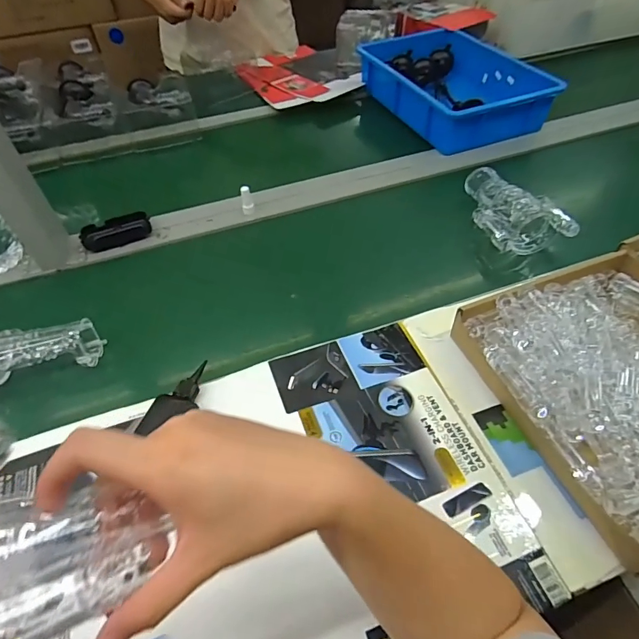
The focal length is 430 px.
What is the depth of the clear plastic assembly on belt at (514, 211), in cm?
70.2
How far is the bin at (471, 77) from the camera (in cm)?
96.0
